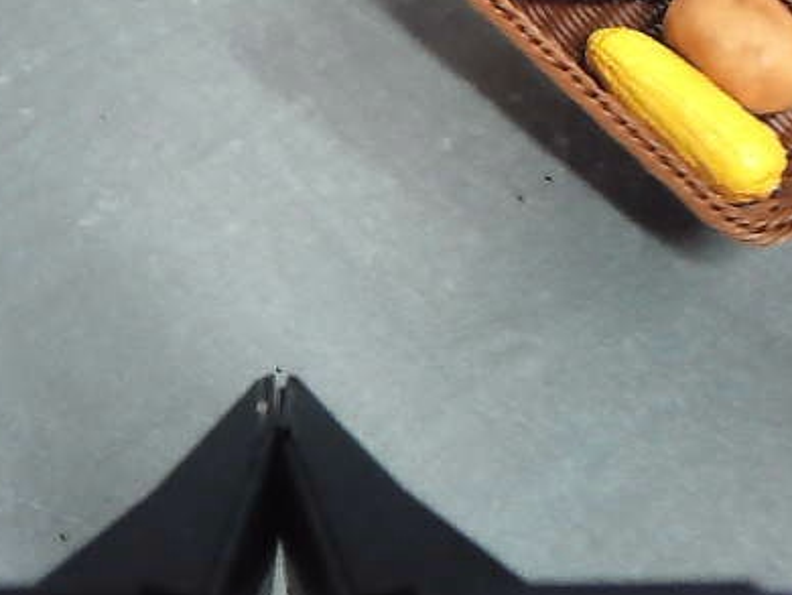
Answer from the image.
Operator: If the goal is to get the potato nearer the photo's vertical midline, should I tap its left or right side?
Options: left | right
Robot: right
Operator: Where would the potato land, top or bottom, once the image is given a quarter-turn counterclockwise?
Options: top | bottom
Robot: top
